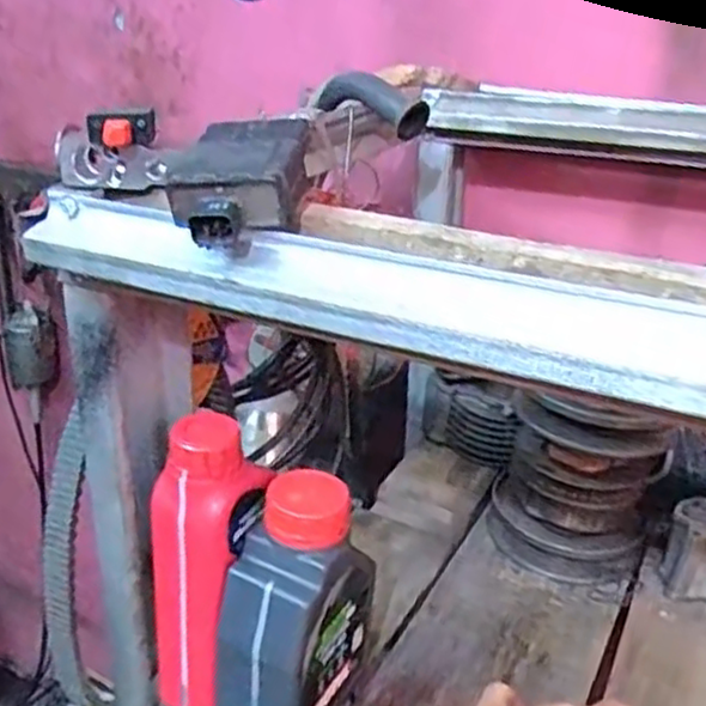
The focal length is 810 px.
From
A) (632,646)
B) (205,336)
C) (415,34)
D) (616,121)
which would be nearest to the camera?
(205,336)

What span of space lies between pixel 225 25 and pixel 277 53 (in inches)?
3.43

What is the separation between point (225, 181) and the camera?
370mm

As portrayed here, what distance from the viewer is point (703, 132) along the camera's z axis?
2.393 ft

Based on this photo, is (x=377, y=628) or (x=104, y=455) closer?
(x=104, y=455)

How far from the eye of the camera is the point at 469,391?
898mm

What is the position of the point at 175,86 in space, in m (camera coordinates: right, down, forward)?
(-0.248, -0.371, 1.110)

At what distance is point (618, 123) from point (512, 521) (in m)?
0.390

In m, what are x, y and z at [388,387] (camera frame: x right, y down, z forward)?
(0.044, 0.043, 1.037)

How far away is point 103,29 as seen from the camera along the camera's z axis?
1.078 metres

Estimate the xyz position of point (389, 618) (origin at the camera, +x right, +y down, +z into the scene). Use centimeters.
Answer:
(3.0, 22.2, 68.9)

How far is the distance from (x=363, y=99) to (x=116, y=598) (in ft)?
1.544

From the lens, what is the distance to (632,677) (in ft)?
2.084

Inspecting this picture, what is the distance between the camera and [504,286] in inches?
13.83

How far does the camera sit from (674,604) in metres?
0.711

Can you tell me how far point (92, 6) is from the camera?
1.053 meters

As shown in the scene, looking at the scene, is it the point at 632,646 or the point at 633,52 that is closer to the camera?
the point at 632,646

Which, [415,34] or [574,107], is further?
[415,34]

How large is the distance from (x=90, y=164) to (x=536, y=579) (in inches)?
20.98

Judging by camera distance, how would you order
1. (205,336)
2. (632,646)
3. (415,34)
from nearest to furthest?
(205,336), (632,646), (415,34)

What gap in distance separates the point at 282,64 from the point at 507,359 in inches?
31.08

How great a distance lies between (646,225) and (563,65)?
0.661 feet

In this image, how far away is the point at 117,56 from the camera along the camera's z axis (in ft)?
3.612
